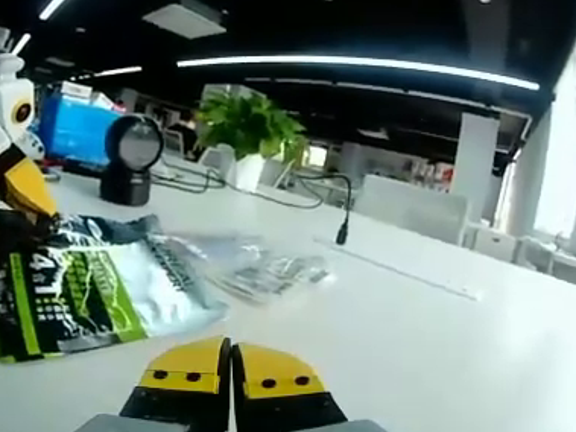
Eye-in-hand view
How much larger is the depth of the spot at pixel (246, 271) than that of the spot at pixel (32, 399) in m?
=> 0.23
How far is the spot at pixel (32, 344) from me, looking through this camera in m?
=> 0.11
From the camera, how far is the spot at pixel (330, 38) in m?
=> 3.67
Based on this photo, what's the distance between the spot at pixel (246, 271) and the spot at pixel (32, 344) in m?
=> 0.22
